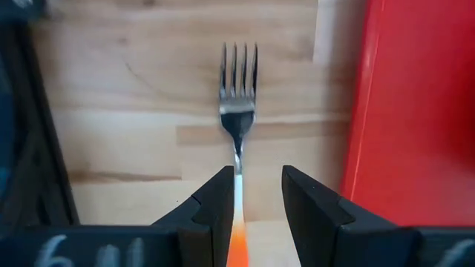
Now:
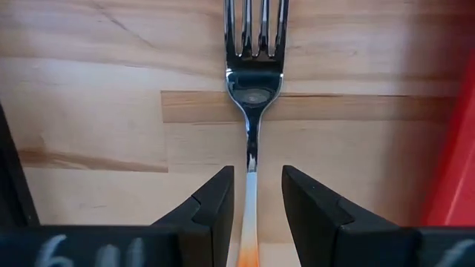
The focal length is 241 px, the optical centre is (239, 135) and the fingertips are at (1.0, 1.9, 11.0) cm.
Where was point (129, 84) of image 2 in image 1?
[153, 122]
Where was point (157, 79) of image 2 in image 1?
[171, 119]
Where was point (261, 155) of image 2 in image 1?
[244, 164]
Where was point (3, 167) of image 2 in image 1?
[61, 185]
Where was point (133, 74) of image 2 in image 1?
[156, 116]
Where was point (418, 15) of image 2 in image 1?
[330, 77]
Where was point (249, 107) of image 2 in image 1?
[235, 134]
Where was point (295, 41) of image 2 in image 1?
[260, 92]
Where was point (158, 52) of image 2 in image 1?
[172, 101]
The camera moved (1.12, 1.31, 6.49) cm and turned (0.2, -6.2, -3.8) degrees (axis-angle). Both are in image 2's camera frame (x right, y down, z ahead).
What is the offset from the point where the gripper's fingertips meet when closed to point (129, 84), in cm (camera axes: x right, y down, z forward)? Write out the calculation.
Match in image 1: (153, 122)
Lens distortion: small
With the camera's turn undone = (153, 122) rotated by (-0.2, 6.2, 3.8) degrees = (182, 119)
Shift in x = 182 − 129 = 53 px
Pixels from centre = 182 − 239 = -57 px
Depth = (focal length × move right − pixels from centre × move ahead) ÷ shift = (241 × 1.12 − (-57) × 6.49) ÷ 53 = (269.92 − (-369.93)) ÷ 53 = 639.85 ÷ 53 = 12.1 cm
Right of the camera = (x − centre x) × depth ÷ focal length = (129 − 239) × 12.1 ÷ 241 = -5.5 cm
Down from the camera = (y − centre y) × depth ÷ focal length = (84 − 135) × 12.1 ÷ 241 = -2.6 cm
From the fingertips = (right, down, depth) − fingertips = (-5.5, -2.6, 12.1) − (1.0, 1.9, 11.0) = (-6.5, -4.5, 1.1) cm
Between the fingers? no
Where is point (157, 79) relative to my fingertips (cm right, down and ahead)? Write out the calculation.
Match in image 1: (171, 119)
Lens distortion: small
With the camera's turn undone = (171, 119) rotated by (-0.2, 6.2, 3.8) degrees = (200, 117)
Shift in x = 200 − 157 = 43 px
Pixels from centre = 200 − 239 = -39 px
Depth = (focal length × move right − pixels from centre × move ahead) ÷ shift = (241 × 1.12 − (-39) × 6.49) ÷ 43 = (269.92 − (-253.11)) ÷ 43 = 523.03 ÷ 43 = 12.2 cm
Right of the camera = (x − centre x) × depth ÷ focal length = (157 − 239) × 12.2 ÷ 241 = -4.2 cm
Down from the camera = (y − centre y) × depth ÷ focal length = (79 − 135) × 12.2 ÷ 241 = -2.8 cm
From the fingertips = (right, down, depth) − fingertips = (-4.2, -2.8, 12.2) − (1.0, 1.9, 11.0) = (-5.2, -4.7, 1.2) cm
Between the fingers? no
